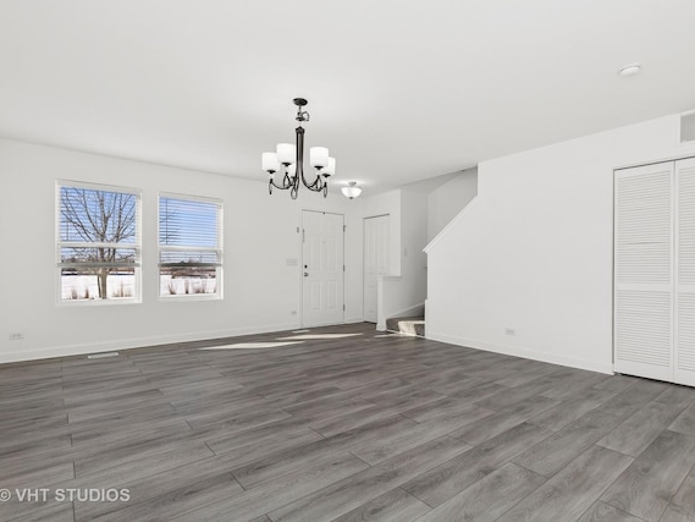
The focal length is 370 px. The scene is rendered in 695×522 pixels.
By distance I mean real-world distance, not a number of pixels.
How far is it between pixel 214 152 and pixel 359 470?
4.29 m

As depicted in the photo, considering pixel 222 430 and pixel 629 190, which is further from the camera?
pixel 629 190

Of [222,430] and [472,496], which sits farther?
[222,430]

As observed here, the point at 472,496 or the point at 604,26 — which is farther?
the point at 604,26

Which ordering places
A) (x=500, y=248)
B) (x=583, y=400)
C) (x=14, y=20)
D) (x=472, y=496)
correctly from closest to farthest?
(x=472, y=496) < (x=14, y=20) < (x=583, y=400) < (x=500, y=248)

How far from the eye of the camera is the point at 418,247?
759 cm

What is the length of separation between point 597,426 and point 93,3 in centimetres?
433

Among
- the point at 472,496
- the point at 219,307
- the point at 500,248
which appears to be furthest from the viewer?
the point at 219,307

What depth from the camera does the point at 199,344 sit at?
560cm

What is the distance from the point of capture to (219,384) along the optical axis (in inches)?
145

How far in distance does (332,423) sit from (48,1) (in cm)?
322

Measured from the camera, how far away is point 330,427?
2.69 m

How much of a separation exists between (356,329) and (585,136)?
185 inches

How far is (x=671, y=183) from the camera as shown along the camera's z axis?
3758 millimetres

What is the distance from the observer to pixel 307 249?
7272mm

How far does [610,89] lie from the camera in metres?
3.19

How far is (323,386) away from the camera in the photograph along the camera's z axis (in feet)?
11.8

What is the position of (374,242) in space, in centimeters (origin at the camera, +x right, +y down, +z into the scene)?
(57, -39, 788)

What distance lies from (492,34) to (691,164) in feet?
9.02

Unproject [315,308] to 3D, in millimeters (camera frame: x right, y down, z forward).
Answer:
(-639, 951, 7397)

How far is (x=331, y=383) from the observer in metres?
3.73

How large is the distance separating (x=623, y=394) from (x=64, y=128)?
20.9 feet

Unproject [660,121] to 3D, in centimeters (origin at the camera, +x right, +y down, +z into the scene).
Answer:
(319, -142, 379)
